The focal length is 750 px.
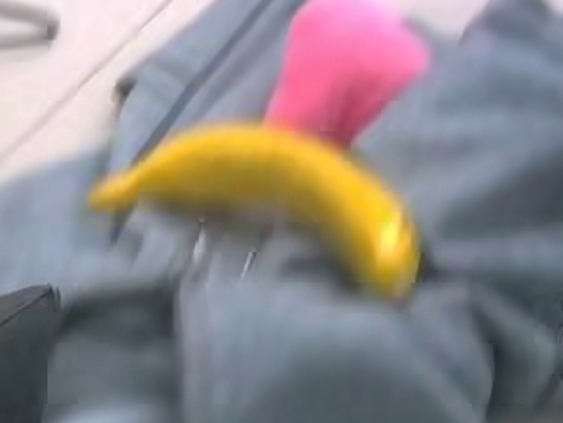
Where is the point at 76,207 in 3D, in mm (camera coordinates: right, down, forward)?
(-86, -1, 310)

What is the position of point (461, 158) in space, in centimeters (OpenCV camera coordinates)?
(7.2, -2.1, 31.1)

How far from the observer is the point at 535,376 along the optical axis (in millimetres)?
255

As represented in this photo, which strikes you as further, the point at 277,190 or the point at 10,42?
the point at 10,42

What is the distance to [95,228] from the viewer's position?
11.83 inches

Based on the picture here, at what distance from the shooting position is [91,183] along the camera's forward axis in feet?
1.083

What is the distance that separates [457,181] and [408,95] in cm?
6.0

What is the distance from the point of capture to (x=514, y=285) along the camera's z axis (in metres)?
0.275

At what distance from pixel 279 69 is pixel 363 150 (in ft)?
0.402

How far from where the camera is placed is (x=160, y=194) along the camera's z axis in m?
0.304

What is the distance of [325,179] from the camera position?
273 millimetres

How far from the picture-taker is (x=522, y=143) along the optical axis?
0.311 meters

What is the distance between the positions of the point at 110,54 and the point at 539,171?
0.912 feet

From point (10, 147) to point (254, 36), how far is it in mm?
159

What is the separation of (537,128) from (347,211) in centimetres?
10.6

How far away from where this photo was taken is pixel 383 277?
0.242 meters

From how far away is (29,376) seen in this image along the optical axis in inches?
3.41

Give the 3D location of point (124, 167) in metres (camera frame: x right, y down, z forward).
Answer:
(-0.073, -0.020, 0.346)

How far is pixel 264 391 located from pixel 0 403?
0.125m
